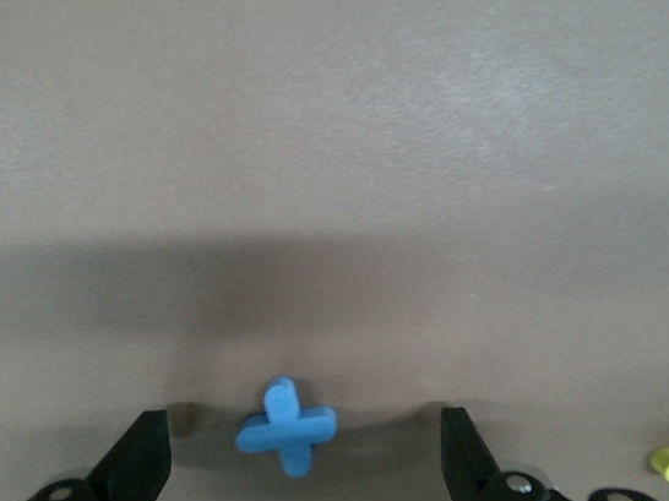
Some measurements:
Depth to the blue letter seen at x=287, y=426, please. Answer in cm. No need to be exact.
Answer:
Around 14 centimetres
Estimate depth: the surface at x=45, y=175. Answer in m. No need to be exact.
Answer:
Around 0.14 metres
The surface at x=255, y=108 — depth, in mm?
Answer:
Around 138 millimetres
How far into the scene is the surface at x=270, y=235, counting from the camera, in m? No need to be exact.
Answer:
Around 0.14 metres
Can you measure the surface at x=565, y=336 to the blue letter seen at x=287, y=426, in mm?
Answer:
Around 89 millimetres
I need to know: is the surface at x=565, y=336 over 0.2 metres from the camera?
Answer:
No
